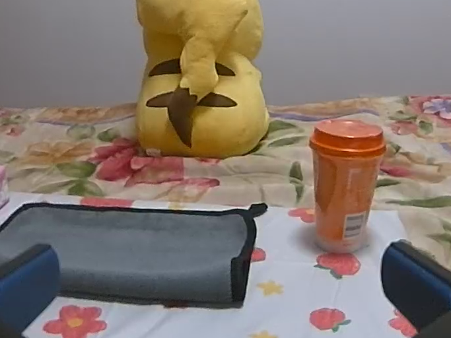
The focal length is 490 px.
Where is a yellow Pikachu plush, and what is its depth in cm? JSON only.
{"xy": [200, 103], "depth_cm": 84.4}
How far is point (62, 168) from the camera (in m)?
0.838
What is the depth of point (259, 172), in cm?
79.9
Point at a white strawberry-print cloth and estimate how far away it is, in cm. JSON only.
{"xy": [313, 317], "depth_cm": 41.9}
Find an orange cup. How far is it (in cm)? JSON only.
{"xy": [346, 148], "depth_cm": 49.0}
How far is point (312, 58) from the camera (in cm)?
187.2
